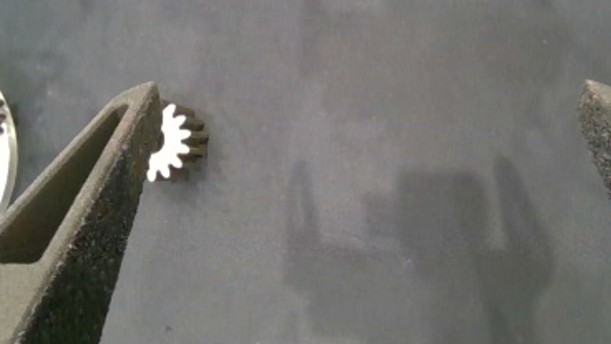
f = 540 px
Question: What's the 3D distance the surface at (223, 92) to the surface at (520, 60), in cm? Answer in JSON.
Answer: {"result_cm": 15.9}

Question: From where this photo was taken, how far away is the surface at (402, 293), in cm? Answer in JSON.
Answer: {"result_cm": 28.0}

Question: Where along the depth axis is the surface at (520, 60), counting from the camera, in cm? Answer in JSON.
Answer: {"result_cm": 26.9}

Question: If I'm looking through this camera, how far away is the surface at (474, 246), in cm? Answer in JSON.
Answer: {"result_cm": 27.4}

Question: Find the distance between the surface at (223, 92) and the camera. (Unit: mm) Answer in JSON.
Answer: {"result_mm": 299}

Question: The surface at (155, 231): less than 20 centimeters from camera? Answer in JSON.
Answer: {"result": false}

